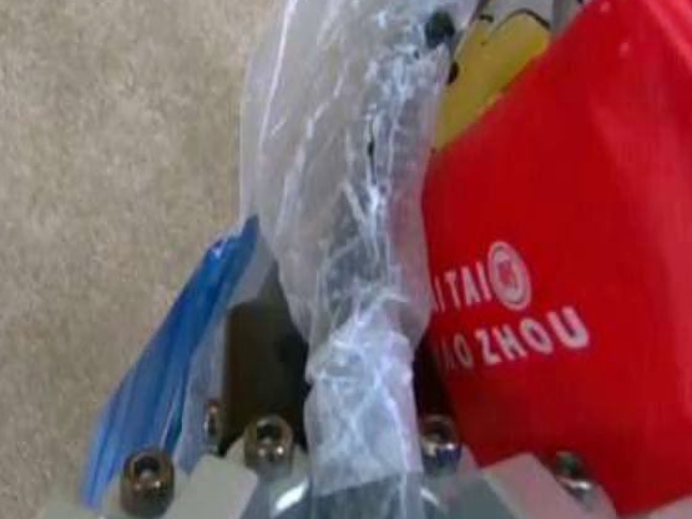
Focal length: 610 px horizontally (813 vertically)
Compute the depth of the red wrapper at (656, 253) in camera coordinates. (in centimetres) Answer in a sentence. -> From the viewpoint of this photo, the red wrapper at (656, 253) is 8.1cm away.
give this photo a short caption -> gripper over plastic bags and a red packet
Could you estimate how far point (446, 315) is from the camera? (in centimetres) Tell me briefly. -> Point (446, 315) lies at roughly 11.4cm from the camera.
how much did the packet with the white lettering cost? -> can't tell from a photo
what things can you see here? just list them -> clear plastic bag, red packet, blue plastic, something yellow, gripper parts, beige surface
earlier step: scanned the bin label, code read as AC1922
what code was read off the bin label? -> AC1922
